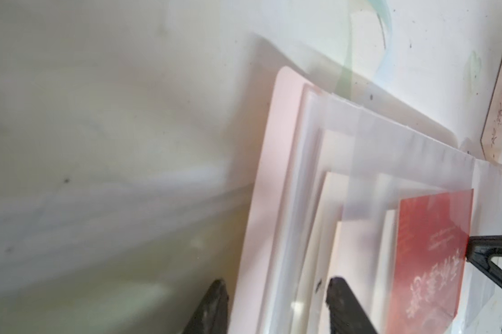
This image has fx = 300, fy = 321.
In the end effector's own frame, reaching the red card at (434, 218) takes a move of 9.5 cm right, 4.6 cm down and 8.2 cm forward.
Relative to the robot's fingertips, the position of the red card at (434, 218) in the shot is higher.
